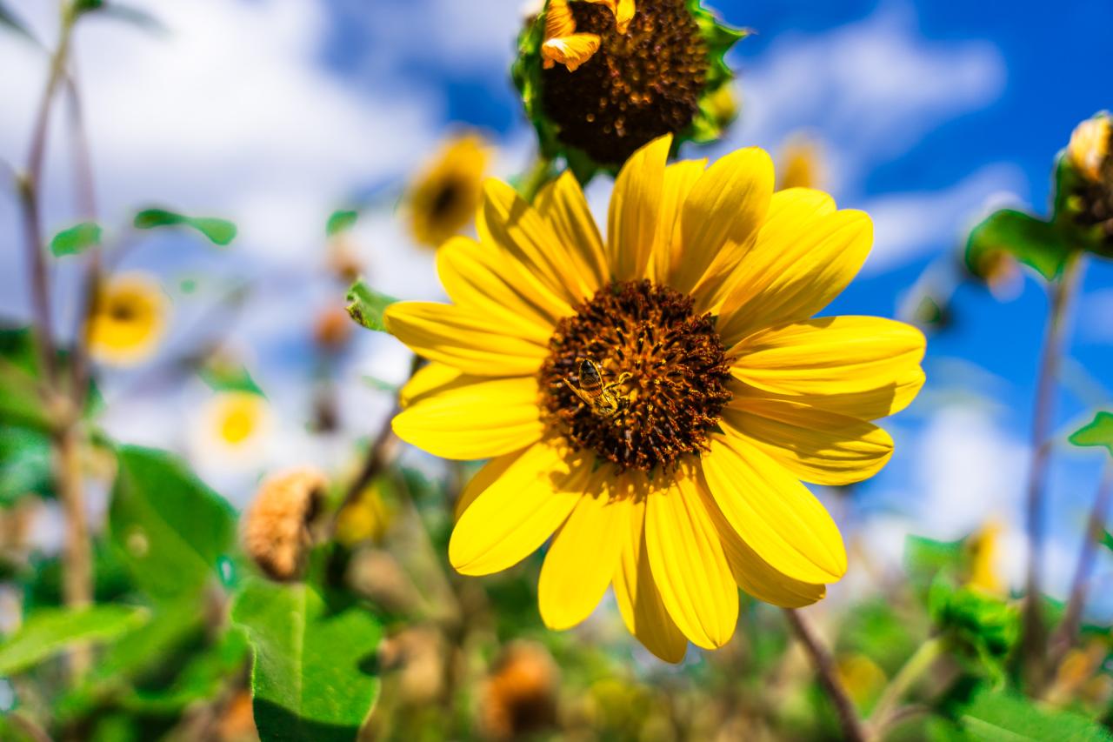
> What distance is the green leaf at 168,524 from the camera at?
Approx. 0.223 meters.
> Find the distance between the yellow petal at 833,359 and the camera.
Approx. 0.156 meters.
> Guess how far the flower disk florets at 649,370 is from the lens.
Approx. 0.176 meters.
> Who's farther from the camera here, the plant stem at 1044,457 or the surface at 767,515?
The plant stem at 1044,457.
